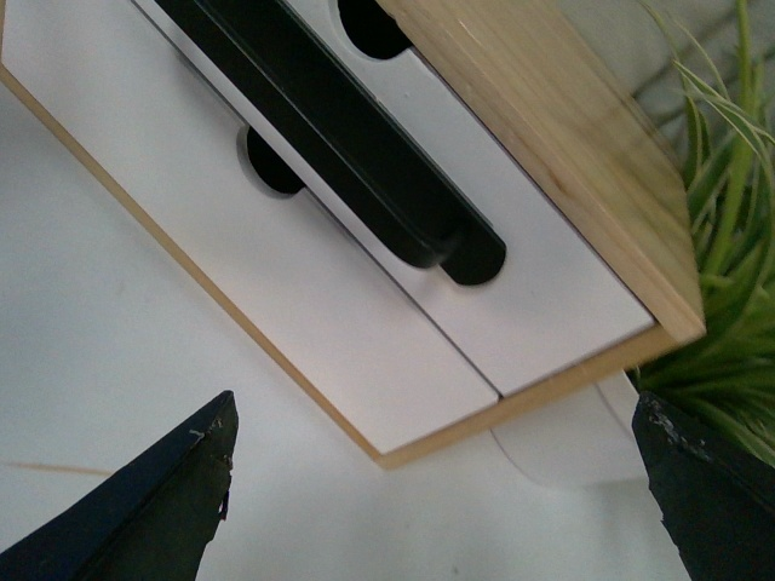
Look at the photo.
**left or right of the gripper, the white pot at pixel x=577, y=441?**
right

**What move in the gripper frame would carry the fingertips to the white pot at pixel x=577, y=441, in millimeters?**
right 125; down 189; forward 167

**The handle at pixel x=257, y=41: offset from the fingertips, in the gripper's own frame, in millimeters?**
left 55; up 63; forward 118

